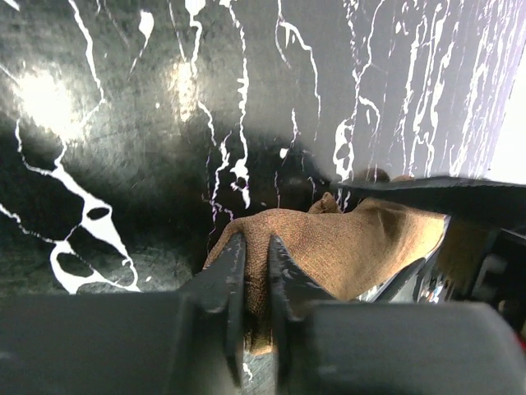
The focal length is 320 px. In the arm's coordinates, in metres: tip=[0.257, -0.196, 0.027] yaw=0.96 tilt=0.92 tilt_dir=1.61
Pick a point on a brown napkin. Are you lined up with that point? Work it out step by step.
Brown napkin: at (351, 251)
Where the gripper would land if lowered vertically: (232, 229)
Offset right in the picture ≈ 0.051 m
Offset up in the picture ≈ -0.017 m
Picture right, in the arm's axes = (cos(yaw), sin(yaw)) = (cos(0.96), sin(0.96)) = (0.574, 0.819)
Picture up, in the arm's axes = (-sin(yaw), cos(yaw)) = (-0.819, 0.574)
Move = offset right × picture right + offset up × picture up = 0.051 × (0.574, 0.819) + (-0.017) × (-0.819, 0.574) = (0.043, 0.032) m
Goal = tip + move = (0.257, -0.196) + (0.043, 0.032) = (0.300, -0.164) m
Length of the move = √(0.043² + 0.032²) = 0.054 m
Lined up (within 0.02 m)? 0.054 ≥ 0.02, so no
